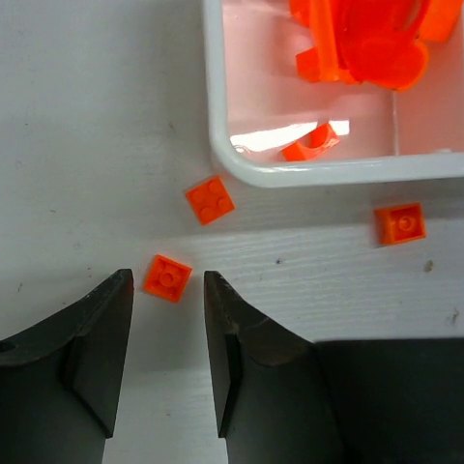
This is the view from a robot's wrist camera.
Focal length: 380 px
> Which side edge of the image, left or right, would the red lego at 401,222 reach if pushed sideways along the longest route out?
left
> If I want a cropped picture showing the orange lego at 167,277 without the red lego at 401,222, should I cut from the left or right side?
right
